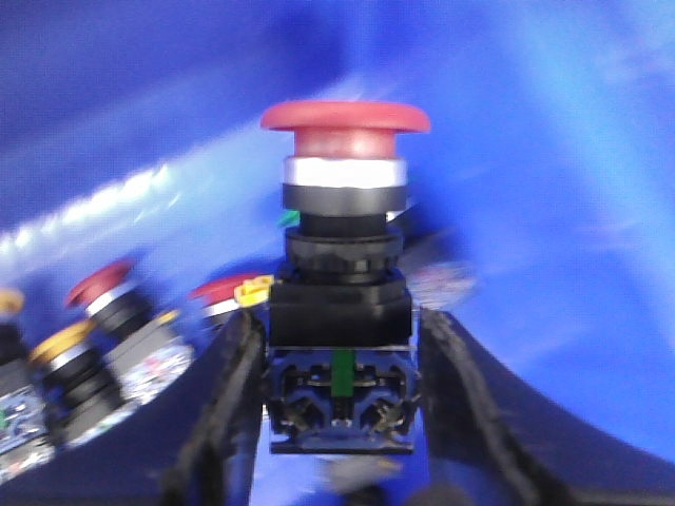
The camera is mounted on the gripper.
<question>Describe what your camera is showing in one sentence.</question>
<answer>A dark gripper holds a push-button switch with a red mushroom-shaped top, while more switches with red and yellowish tops lie blurred against a bright blue background.</answer>
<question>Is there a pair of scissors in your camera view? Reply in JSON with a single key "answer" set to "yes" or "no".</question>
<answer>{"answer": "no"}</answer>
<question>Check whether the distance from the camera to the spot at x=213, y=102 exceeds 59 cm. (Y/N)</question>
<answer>N</answer>
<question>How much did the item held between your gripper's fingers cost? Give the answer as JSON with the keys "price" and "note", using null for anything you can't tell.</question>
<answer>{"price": null, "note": "I can't tell what it cost from the photo."}</answer>
